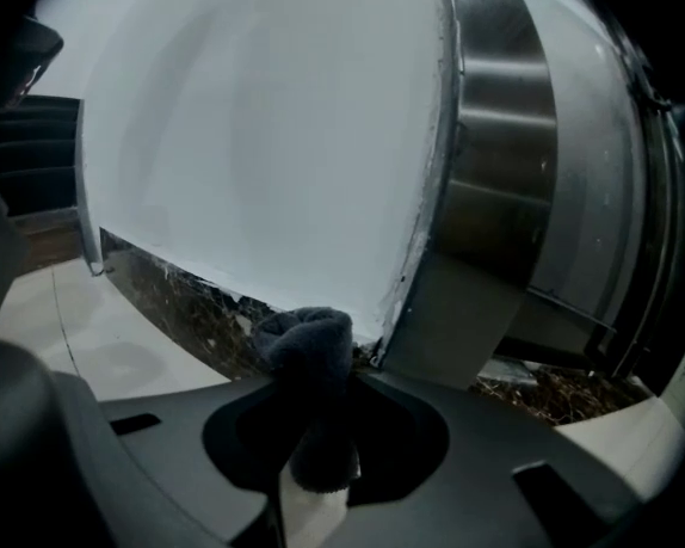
**Question:** How far back from the lens is the surface at (333,196) in inches? Roughly is fine. Tell me briefly.
**Answer:** Roughly 5 inches from the viewpoint.

**Question:** What's the 3D distance the surface at (246,227) to the surface at (357,233) in inches? Roughly is fine. Tell me briefly.
**Answer:** They're about 4 inches apart.

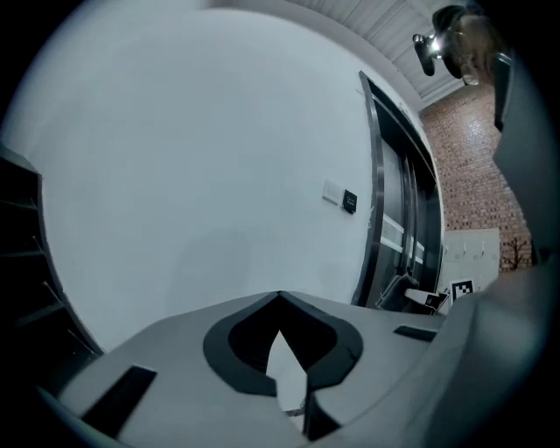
**Question:** How far back from the lens is the surface at (223,291) in inches? Roughly is fine. Tell me briefly.
**Answer:** Roughly 14 inches from the viewpoint.

**Question:** What's the 3D distance the surface at (198,122) to the surface at (162,228) in inches? Roughly is fine. Tell me briefly.
**Answer:** They're about 15 inches apart.

